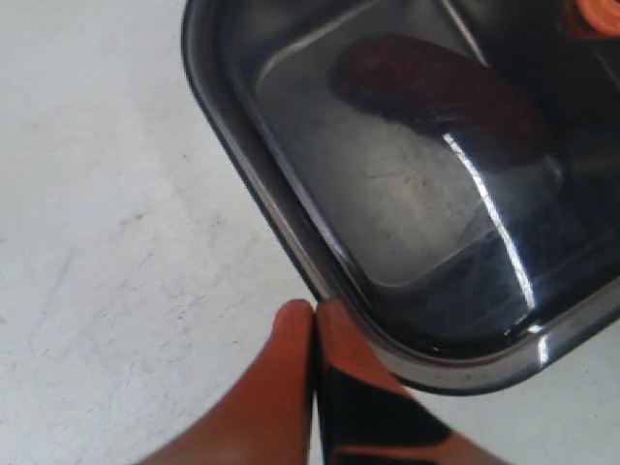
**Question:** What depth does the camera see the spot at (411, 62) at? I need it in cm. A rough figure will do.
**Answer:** around 20 cm

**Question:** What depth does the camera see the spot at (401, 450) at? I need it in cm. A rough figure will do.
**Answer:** around 6 cm

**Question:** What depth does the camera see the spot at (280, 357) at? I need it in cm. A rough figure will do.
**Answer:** around 9 cm

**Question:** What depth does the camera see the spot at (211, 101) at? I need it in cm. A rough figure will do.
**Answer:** around 14 cm

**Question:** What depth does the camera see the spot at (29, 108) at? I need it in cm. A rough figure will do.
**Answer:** around 20 cm

